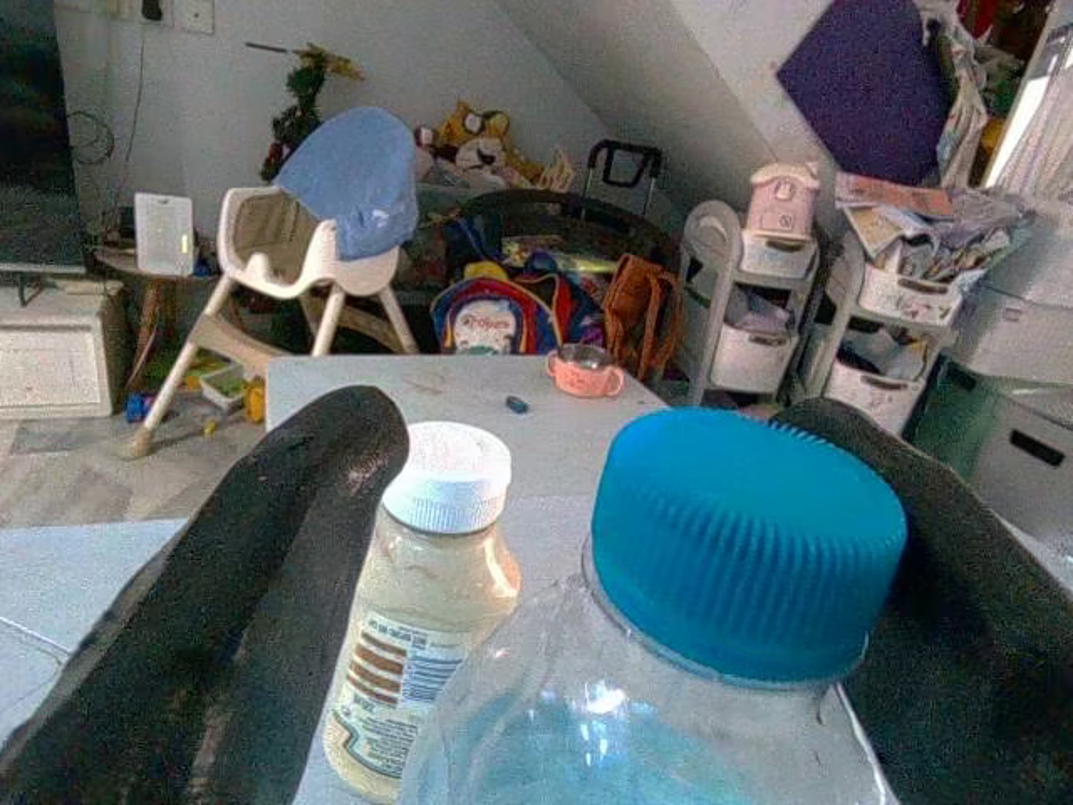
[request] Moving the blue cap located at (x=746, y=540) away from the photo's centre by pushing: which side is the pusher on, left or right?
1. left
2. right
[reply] 1
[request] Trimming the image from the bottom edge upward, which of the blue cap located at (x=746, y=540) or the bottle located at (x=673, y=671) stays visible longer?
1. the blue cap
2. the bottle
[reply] 1
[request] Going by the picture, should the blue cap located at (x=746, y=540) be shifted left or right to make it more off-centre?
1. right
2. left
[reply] 1
